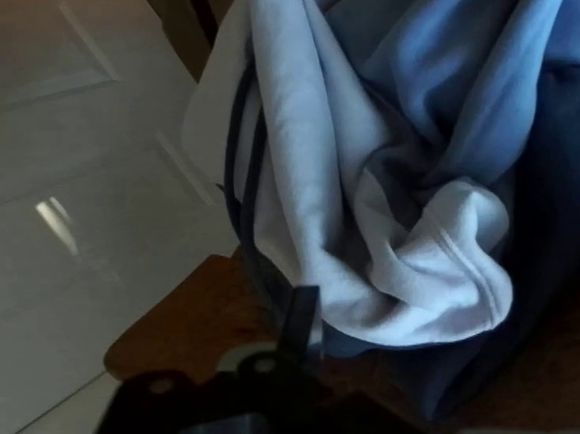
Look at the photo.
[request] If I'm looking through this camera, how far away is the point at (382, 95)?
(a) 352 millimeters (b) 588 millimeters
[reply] a
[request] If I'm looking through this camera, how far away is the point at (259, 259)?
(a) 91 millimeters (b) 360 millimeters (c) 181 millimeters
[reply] b
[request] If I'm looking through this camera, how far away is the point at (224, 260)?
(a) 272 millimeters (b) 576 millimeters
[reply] b
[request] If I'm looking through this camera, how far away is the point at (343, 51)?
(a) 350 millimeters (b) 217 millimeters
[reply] a
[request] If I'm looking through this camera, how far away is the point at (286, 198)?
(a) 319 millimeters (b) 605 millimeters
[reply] a
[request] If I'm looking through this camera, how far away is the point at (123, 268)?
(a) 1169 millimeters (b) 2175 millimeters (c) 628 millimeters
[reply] a
